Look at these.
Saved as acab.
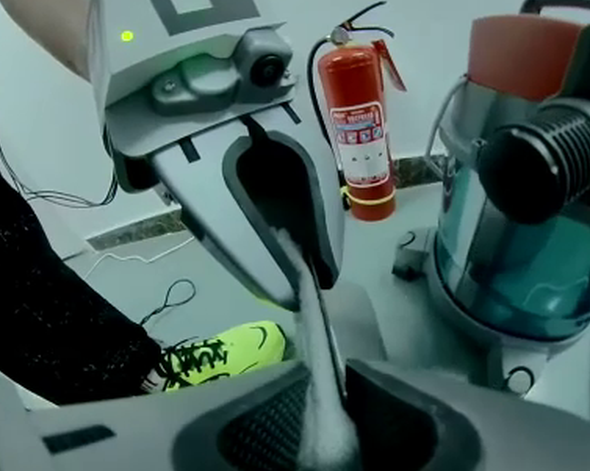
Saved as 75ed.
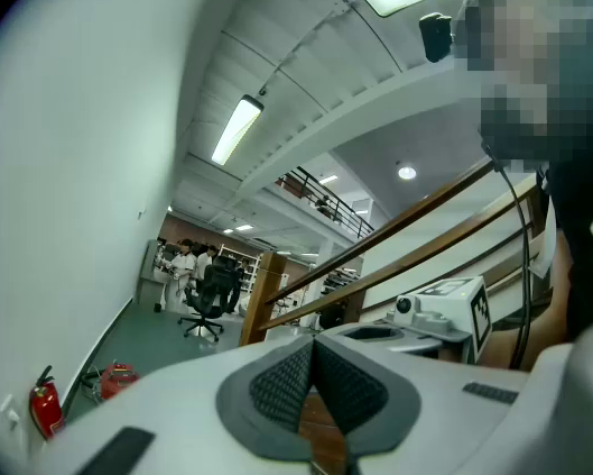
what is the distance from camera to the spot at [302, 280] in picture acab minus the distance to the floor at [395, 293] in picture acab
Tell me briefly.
Close to -323 mm.
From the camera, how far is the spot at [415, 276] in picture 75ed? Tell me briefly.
Around 1693 mm.
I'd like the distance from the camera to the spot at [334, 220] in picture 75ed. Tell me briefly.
I'd say 4750 mm.
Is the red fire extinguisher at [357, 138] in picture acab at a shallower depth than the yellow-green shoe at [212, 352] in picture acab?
no
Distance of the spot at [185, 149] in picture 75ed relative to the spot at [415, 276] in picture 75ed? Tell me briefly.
Best guess: 3757 mm.
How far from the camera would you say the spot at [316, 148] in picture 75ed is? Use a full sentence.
The camera is 1618 mm from the spot at [316, 148] in picture 75ed.
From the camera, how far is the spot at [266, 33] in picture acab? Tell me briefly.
It's roughly 97 mm from the lens.
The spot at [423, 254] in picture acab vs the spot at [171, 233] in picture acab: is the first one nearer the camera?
yes
